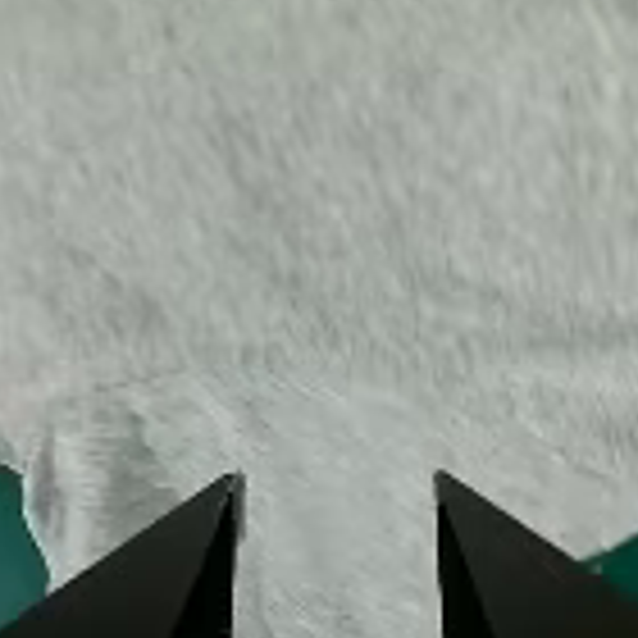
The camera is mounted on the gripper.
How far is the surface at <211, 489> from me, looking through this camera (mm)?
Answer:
Roughly 160 mm from the viewpoint.
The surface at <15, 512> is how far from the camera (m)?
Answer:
The camera is 0.368 m from the surface at <15, 512>.
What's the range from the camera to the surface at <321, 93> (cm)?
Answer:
I'd say 25.5 cm.
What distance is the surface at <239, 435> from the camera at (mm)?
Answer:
305 mm from the camera.
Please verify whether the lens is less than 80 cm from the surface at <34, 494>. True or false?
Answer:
true
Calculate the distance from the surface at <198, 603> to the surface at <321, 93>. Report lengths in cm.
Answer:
Around 15.2 cm.
